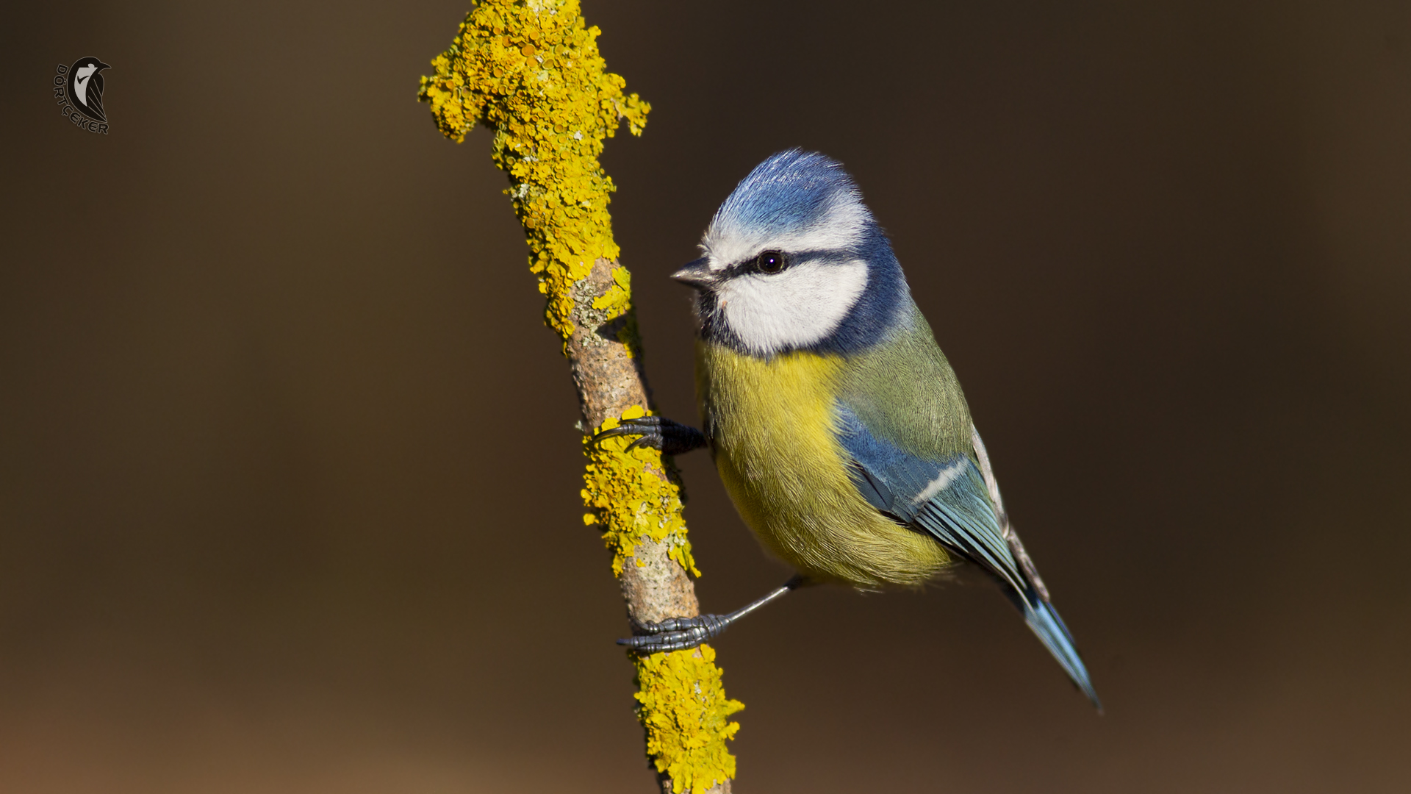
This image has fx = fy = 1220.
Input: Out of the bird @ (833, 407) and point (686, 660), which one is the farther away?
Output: The bird @ (833, 407).
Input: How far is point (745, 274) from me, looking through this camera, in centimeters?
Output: 19.4 centimeters.
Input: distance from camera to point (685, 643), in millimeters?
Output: 176 millimeters.
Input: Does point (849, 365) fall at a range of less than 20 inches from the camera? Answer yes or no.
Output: Yes.
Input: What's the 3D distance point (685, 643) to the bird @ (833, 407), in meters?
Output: 0.049 meters.
